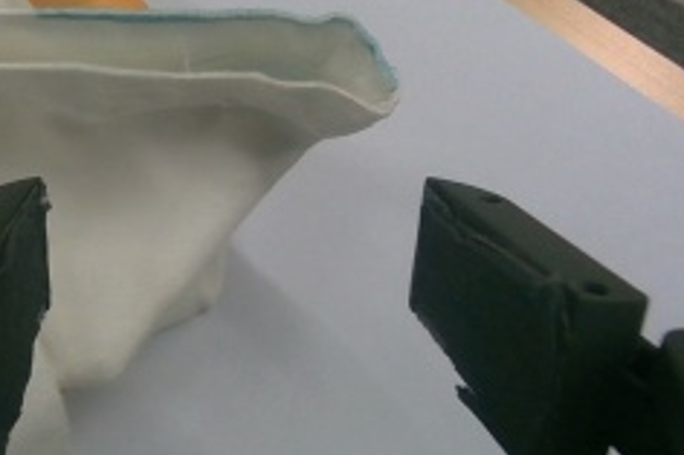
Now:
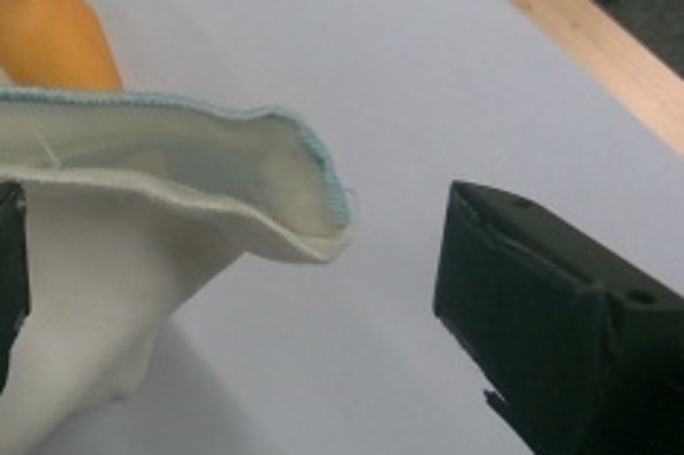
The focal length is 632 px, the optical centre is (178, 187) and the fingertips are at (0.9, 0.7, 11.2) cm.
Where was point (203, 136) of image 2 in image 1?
[282, 45]
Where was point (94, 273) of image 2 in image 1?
[199, 170]
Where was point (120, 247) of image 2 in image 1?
[217, 146]
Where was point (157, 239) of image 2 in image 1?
[246, 137]
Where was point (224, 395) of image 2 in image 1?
[287, 300]
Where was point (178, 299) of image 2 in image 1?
[259, 194]
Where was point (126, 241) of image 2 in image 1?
[222, 140]
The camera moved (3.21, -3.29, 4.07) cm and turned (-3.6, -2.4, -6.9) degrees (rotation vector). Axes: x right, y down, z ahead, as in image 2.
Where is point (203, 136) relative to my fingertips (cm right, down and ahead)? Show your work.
In image 1: (282, 45)
Lens distortion: small
Corrected for the turn = (282, 45) rotated by (3.6, 2.4, 6.9) degrees = (330, 17)
Parallax in x = 330 - 203 = 127 px
Pixels from centre = 330 - 178 = 152 px
Depth = (focal length · move right - pixels from centre · move ahead) / parallax = (632 · 3.21 - 152 · 4.07) / 127 = (2028.72 - 618.64) / 127 = 1410.08 / 127 = 11.1 cm
Right of the camera = (x - centre x) · depth / focal length = (203 - 178) · 11.1 / 632 = 0.4 cm
Down from the camera = (y - centre y) · depth / focal length = (136 - 187) · 11.1 / 632 = -0.9 cm
Offset = (right, down, depth) - fingertips = (0.4, -0.9, 11.1) - (0.9, 0.7, 11.2) = (-0.5, -1.6, -0.1) cm
Between the fingers? maybe
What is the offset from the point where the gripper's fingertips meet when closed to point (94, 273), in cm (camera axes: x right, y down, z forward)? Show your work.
In image 1: (199, 170)
Lens distortion: small
Corrected for the turn = (199, 170) rotated by (3.6, 2.4, 6.9) degrees = (230, 134)
Parallax in y = 134 - 273 = -139 px
Pixels from centre = 134 - 187 = -53 px
Depth = (focal length · move down - pixels from centre · move ahead) / parallax = (632 · (-3.29) - (-53) · 4.07) / (-139) = (-2079.28 - (-215.71)) / (-139) = -1863.57 / (-139) = 13.4 cm
Right of the camera = (x - centre x) · depth / focal length = (94 - 178) · 13.4 / 632 = -1.8 cm
Down from the camera = (y - centre y) · depth / focal length = (273 - 187) · 13.4 / 632 = 1.8 cm
Offset = (right, down, depth) - fingertips = (-1.8, 1.8, 13.4) - (0.9, 0.7, 11.2) = (-2.7, 1.1, 2.2) cm
Between the fingers? no
